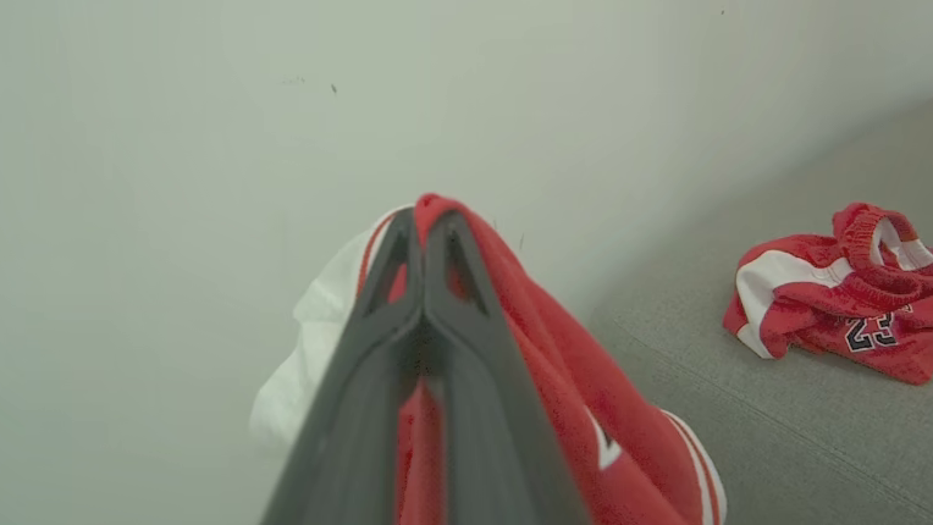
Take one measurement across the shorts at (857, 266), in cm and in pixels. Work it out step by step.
Real span ≈ 12.8 cm
Edges: (842, 356), (869, 204)
Span in the image = √((869 − 842)² + (356 − 204)²) = 154 px
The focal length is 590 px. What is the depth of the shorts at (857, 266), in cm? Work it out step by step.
Distance = focal length × real span ÷ span in the image = 590 × 12.8 ÷ 154 = 49.0 cm
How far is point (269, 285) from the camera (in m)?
0.579
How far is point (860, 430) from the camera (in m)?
0.423
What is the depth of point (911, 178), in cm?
69.1
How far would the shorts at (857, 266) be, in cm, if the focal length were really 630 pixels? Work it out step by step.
Distance = focal length × real span ÷ span in the image = 630 × 12.8 ÷ 154 = 52.4 cm
